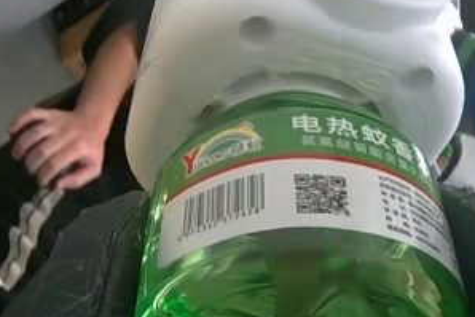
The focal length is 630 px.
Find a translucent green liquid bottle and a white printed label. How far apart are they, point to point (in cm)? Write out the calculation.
Translucent green liquid bottle: pixel (300, 287), depth ≈ 7.0 cm
White printed label: pixel (276, 195), depth ≈ 6.9 cm
Offset across the image ≈ 1.1 cm
Depth offset = 7.0 − 6.9 = 0.1 cm
Total distance = √(offset across the image² + depth offset²) = √(1.1² + 0.1²) = 1.1 cm
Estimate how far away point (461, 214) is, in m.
0.083
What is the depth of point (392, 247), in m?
0.068
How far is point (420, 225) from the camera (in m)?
0.073
